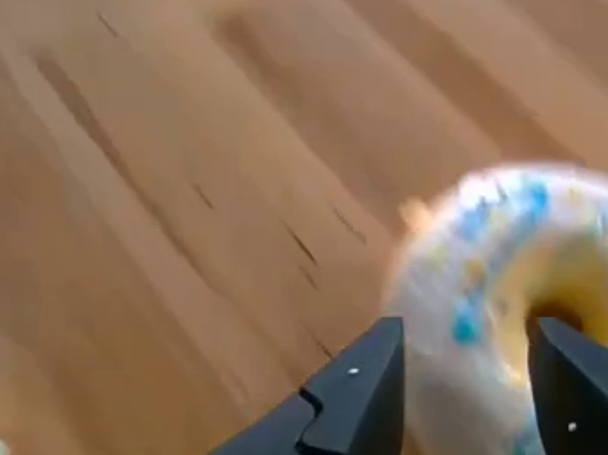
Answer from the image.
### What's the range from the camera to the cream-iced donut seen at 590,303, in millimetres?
about 120 mm

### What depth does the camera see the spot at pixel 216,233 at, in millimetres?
about 165 mm

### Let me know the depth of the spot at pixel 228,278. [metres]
about 0.159 m

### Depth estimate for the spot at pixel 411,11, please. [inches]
about 7.8 in

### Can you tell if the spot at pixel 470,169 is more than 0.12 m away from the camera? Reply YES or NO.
YES

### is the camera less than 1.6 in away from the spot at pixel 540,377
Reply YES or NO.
NO

